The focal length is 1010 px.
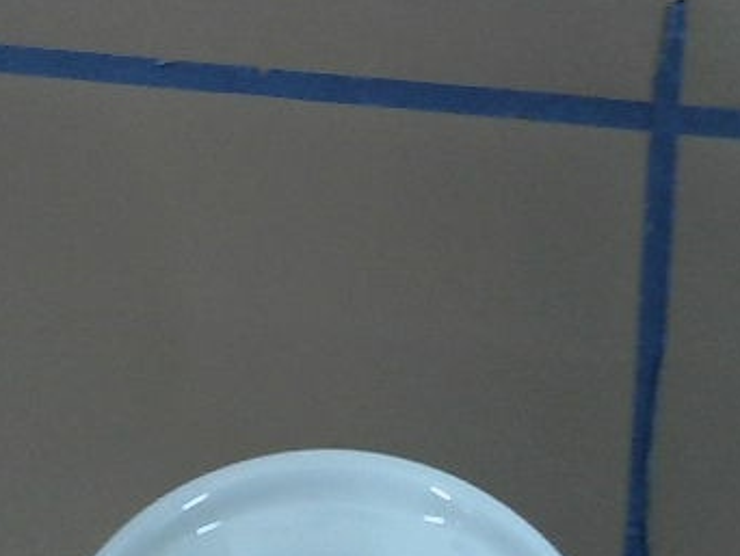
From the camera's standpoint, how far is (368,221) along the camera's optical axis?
0.316m

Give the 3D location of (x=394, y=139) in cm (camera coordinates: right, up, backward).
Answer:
(0.7, 4.3, -31.9)

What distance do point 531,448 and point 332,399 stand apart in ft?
0.208

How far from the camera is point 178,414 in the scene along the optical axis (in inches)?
12.01

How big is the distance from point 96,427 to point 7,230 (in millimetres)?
67

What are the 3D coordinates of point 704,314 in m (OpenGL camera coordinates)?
(0.103, -0.012, -0.325)

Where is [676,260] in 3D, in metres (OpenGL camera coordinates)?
(0.095, 0.005, -0.325)

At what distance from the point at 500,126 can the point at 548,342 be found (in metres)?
0.069

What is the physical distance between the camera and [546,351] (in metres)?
0.319

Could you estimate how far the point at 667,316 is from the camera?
0.324m

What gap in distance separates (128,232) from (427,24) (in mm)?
114

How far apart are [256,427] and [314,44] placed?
0.397ft

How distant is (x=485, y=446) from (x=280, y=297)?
0.258ft

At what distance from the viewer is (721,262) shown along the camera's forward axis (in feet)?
1.071

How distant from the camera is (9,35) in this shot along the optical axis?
0.310 m

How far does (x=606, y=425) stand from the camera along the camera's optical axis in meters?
0.319

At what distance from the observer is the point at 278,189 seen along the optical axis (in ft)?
1.032

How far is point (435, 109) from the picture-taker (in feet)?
1.055
